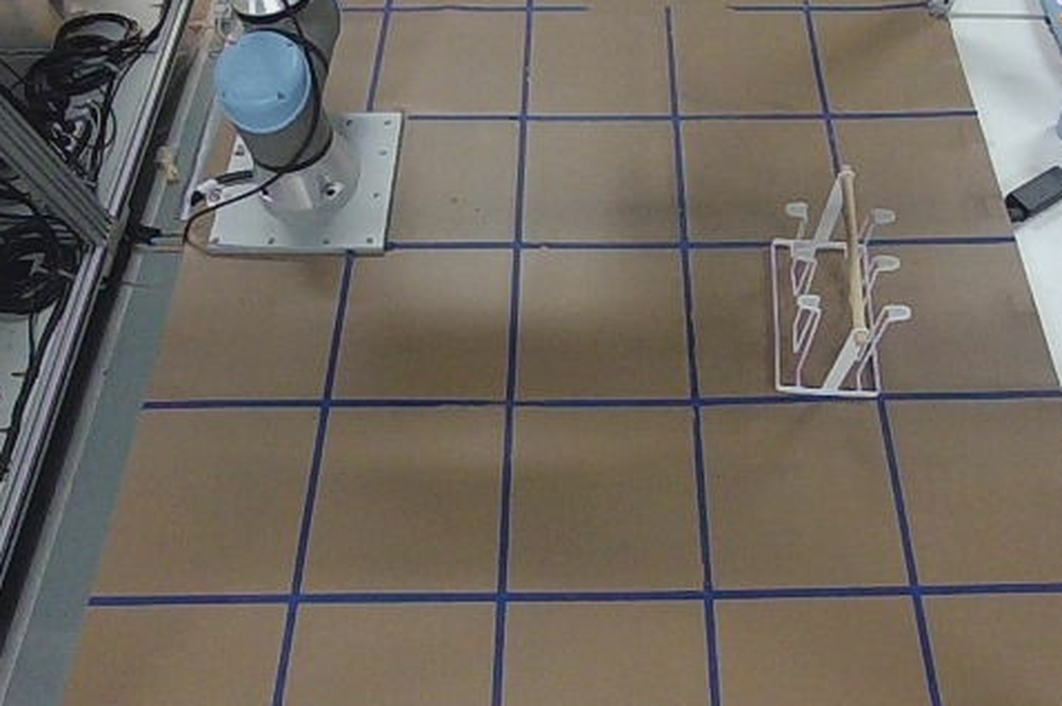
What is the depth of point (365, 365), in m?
1.089
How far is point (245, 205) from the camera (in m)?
1.194
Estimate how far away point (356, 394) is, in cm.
107.0
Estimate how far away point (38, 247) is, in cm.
193.7
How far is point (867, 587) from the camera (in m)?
0.946
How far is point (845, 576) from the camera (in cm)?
95.0
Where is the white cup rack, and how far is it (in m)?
(829, 325), 1.110 m
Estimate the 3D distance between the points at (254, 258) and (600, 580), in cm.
66.4
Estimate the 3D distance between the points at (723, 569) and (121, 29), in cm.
225.9
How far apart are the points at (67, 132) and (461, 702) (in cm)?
185.8
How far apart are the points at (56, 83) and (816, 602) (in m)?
2.269
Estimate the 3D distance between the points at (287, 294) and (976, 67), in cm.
121.0
